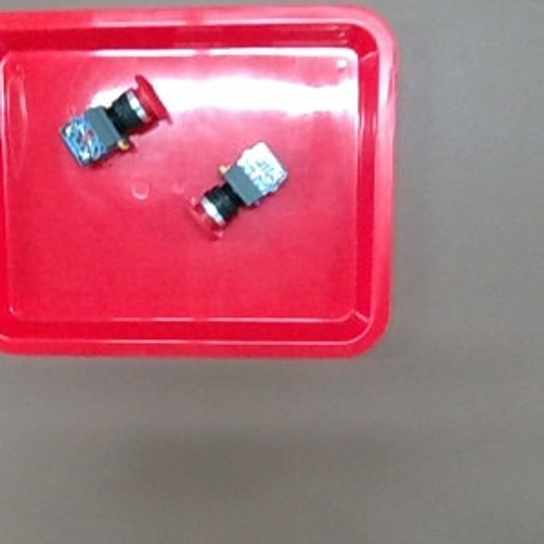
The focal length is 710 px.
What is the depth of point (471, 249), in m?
0.56
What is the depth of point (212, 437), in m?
0.60
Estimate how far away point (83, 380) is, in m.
0.60
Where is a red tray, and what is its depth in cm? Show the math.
Location: (92, 261)
Edge pixels: (176, 8), (176, 355)
Size in pixels = 355 − 8 = 347 px
Physical size ≈ 26.1 cm
Depth = focal length × physical size / size in pixels = 710 × 26.1 / 347 = 53.4 cm
